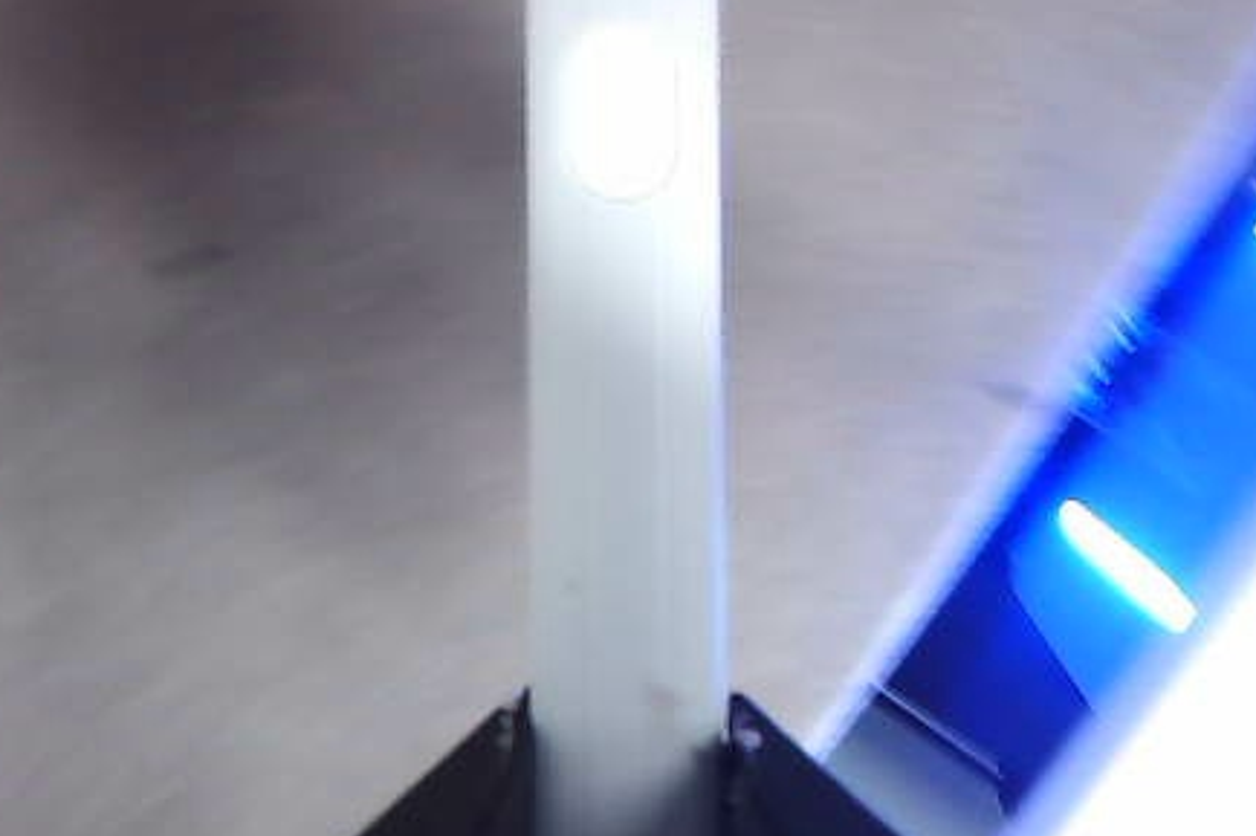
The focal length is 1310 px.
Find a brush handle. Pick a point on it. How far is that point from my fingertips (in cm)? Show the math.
Where the fingertips would meet: at (626, 742), depth ~ 13.3 cm
Brush handle: at (620, 360), depth ~ 11.4 cm
Ahead = object depth - fingertip depth = 11.4 - 13.3 = -1.9 cm
Right of the fingertips ~ 0.0 cm
Down from the fingertips ~ -3.7 cm
Straight-line distance = sqrt(ahead**2 + right**2 + down**2) = sqrt((-1.9)**2 + 0.0**2 + (-3.7)**2) = 4.2 cm
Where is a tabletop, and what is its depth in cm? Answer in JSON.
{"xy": [59, 360], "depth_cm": 25.9}
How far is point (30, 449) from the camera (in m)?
0.262
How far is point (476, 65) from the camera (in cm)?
24.7
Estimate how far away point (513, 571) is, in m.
0.260
